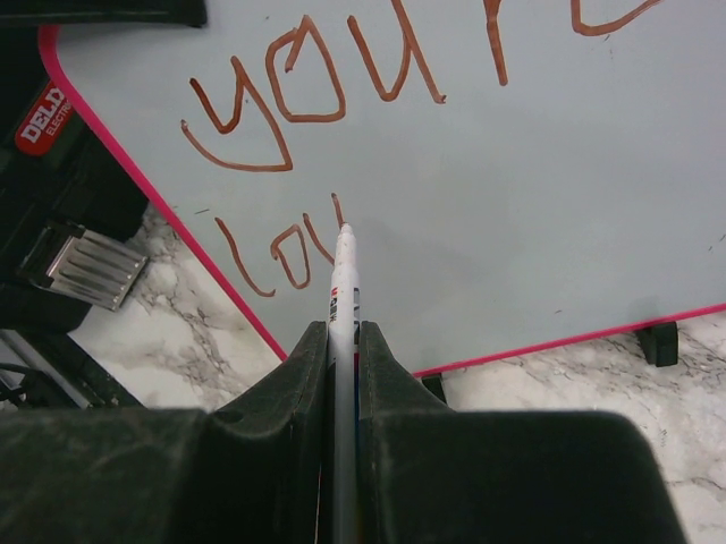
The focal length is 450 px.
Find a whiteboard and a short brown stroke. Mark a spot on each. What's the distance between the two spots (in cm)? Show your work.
Whiteboard: at (540, 210), depth: about 23.0 cm
Short brown stroke: at (296, 36), depth: about 17.7 cm
Offset across the image: about 13.3 cm
Depth offset = 23.0 - 17.7 = 5.3 cm
Straight-line distance = sqrt(offset across the image^2 + depth offset^2) = sqrt(13.3^2 + 5.3^2) = 14.3 cm
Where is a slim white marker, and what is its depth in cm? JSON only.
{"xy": [344, 322], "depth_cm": 13.8}
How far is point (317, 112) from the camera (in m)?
0.198
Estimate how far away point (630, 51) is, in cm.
18.1
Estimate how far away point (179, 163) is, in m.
0.212
